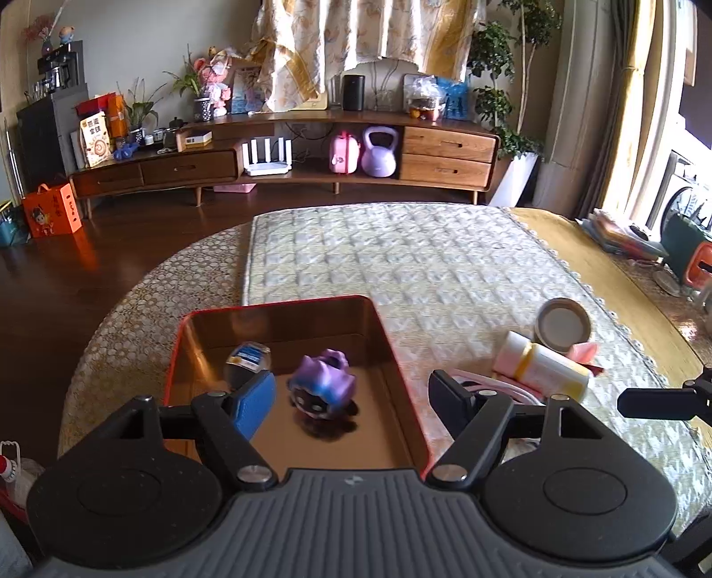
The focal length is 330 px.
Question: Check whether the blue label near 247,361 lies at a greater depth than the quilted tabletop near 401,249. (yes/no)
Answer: no

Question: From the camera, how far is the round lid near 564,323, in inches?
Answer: around 13.3 in

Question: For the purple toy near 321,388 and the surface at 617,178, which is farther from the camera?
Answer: the surface at 617,178

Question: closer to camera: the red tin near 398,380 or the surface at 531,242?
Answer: the red tin near 398,380

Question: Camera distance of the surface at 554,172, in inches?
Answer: around 62.5 in

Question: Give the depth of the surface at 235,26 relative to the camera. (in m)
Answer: around 1.276 m

